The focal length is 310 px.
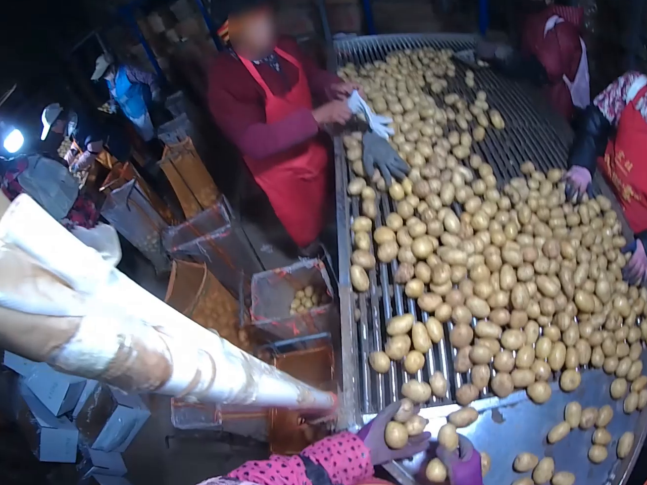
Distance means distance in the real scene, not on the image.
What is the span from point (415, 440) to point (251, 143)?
890 millimetres

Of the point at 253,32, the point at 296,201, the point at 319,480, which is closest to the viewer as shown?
the point at 319,480

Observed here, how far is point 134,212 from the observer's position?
1517 millimetres

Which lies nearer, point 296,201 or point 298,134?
point 298,134

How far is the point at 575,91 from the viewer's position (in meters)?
1.069

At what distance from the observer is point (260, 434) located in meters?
1.054

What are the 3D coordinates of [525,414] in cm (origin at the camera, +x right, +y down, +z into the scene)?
(47.1, 38.9, 50.7)

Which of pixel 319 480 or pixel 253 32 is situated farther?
pixel 253 32

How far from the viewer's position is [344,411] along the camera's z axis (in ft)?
1.870

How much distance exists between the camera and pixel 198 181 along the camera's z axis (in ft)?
6.222

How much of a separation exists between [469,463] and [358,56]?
74.60 inches

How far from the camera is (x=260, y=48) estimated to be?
83.5cm

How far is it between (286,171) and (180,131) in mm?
1190

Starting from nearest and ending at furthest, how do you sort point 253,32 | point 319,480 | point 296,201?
1. point 319,480
2. point 253,32
3. point 296,201

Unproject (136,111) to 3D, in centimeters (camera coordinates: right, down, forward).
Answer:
(-172.4, -124.5, 224.7)

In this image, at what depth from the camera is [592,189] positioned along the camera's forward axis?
75.3 centimetres

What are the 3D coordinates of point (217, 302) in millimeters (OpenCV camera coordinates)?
(-456, 253, 1236)

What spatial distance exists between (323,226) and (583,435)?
1.277 metres

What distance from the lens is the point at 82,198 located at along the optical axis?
1.372 m

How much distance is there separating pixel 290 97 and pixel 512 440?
3.765 feet

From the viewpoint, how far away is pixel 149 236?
5.402ft

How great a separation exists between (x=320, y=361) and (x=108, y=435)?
1.283 metres
